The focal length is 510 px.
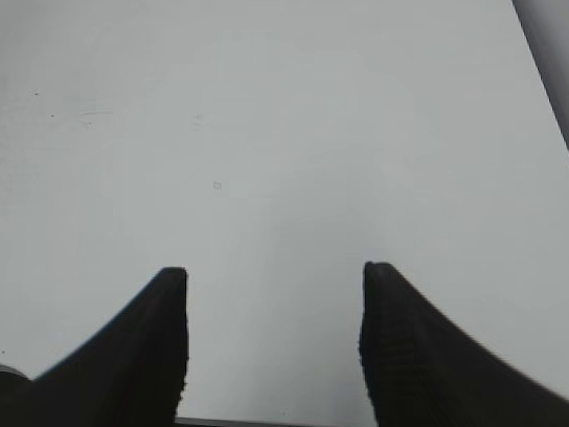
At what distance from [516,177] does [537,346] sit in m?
0.154

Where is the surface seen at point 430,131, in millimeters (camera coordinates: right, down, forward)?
(136, -77, 478)

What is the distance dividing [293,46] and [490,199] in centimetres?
25.7

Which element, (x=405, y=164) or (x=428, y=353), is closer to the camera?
(x=428, y=353)

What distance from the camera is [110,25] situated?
55.2 centimetres

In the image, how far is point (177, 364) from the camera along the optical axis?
0.350 ft

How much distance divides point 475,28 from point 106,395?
602 mm

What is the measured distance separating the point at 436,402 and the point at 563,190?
43.3 centimetres

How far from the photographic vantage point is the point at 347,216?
419 mm

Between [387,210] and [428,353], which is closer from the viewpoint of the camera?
[428,353]

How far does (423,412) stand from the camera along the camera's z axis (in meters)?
0.080

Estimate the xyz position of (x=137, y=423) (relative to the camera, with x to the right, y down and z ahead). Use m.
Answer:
(-0.023, 0.033, 0.081)

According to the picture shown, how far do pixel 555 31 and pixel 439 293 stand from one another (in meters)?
0.376

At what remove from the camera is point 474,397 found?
0.071 meters

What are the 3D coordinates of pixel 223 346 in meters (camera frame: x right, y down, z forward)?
(-0.042, 0.090, 0.353)

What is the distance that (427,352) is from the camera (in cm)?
8.3

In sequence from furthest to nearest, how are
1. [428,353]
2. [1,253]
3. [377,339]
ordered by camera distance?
[1,253] > [377,339] > [428,353]

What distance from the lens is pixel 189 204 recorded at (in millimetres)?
419

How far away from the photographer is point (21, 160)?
441 millimetres

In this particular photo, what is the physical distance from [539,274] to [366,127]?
19.1 centimetres

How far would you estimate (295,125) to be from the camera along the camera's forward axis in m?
0.477

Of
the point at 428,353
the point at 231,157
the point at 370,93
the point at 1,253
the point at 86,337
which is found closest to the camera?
the point at 428,353

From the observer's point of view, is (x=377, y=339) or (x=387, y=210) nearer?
(x=377, y=339)
